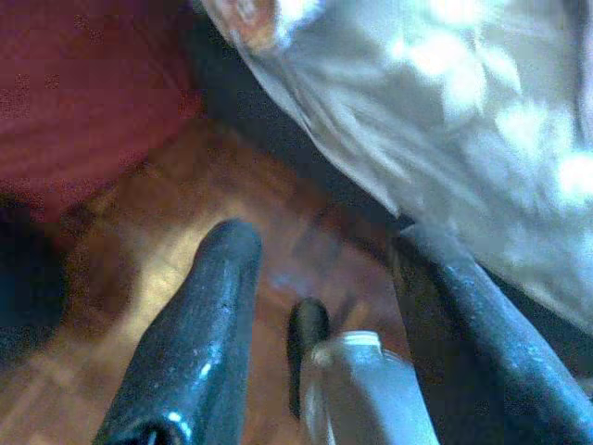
**How much deeper does the spot at pixel 77,388 sit in the image than the spot at pixel 98,121 in meters?**
The gap is 0.126 m.

**Estimate how far from the lens the spot at pixel 308,322 is. Use meters.**
About 0.612 m from the camera.

**Could you estimate how far the wooden floor at 186,232 is from the camera in meters?**
Maybe 0.642 m.

**Say whether the spot at pixel 94,201 is located less than 1 m from the camera that shot this. Reply YES or NO.**
YES

**Depth check: is the spot at pixel 200,249 in front of the spot at pixel 481,121 from the camera's point of view? Reply YES or NO.**
YES

**The wooden floor at 186,232 is how far from the spot at pixel 200,249 in meters?**
Roughly 0.583 m in a straight line.

**How distant is the spot at pixel 98,121 from the spot at pixel 94,201 in meters?**
The distance is about 0.205 m.

**From where this photo was taken, how far away is the spot at pixel 580,121 in meters?**
It's about 0.251 m away.

